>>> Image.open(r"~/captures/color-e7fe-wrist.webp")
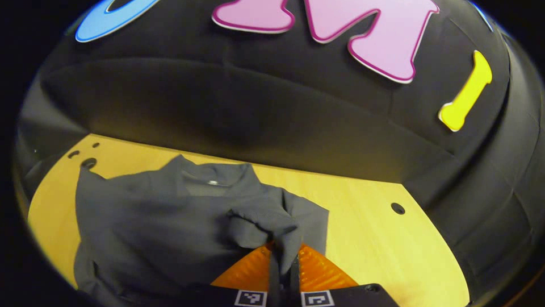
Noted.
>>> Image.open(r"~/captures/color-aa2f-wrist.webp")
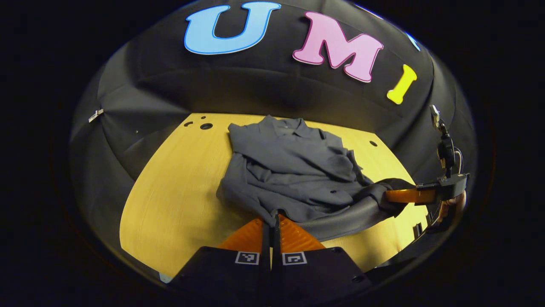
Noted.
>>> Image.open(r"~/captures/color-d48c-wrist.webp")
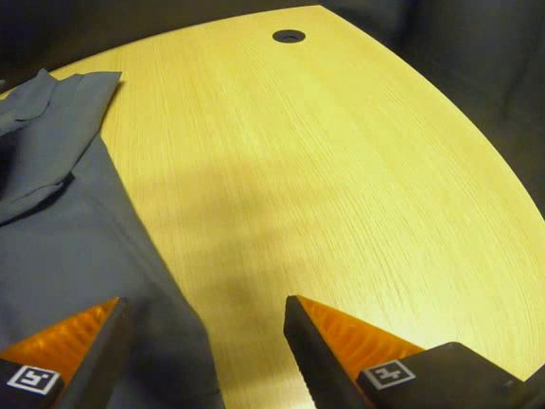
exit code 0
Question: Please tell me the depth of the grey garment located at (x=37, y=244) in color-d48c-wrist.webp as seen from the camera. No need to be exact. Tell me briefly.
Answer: 0.23 metres, roughly.

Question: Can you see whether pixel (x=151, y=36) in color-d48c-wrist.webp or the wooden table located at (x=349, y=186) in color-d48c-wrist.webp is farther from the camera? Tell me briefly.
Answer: It's pixel (x=151, y=36) in color-d48c-wrist.webp.

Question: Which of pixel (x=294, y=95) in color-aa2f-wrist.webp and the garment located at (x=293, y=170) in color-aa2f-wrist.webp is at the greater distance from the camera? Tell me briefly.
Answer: It's pixel (x=294, y=95) in color-aa2f-wrist.webp.

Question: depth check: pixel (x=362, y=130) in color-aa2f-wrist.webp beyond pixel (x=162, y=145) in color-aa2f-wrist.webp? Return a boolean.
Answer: true

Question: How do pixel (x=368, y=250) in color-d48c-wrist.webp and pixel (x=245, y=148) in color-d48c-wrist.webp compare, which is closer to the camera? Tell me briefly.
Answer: It looks like pixel (x=368, y=250) in color-d48c-wrist.webp is nearer.

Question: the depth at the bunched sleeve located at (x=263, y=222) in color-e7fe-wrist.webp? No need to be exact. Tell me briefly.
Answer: 0.13 metres or so.

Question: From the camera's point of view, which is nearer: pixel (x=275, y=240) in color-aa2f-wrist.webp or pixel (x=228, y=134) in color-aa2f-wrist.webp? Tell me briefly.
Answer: Pixel (x=275, y=240) in color-aa2f-wrist.webp is nearer.

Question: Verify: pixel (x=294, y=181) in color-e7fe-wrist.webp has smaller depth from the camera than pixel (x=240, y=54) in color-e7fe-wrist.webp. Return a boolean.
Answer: false

